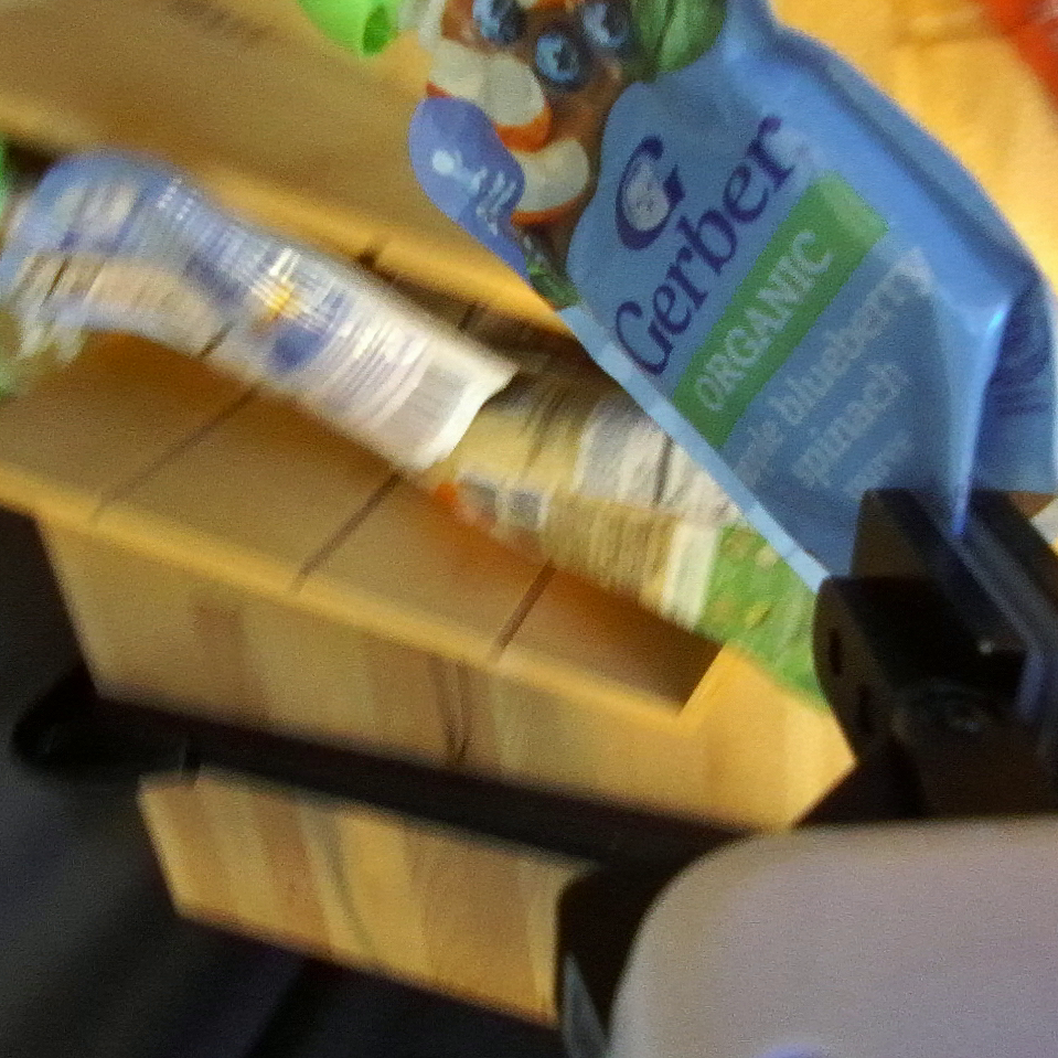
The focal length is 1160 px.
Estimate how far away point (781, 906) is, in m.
0.076
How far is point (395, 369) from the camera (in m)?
0.309
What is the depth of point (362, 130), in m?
0.310
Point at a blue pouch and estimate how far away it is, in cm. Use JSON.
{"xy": [771, 288], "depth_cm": 15.5}
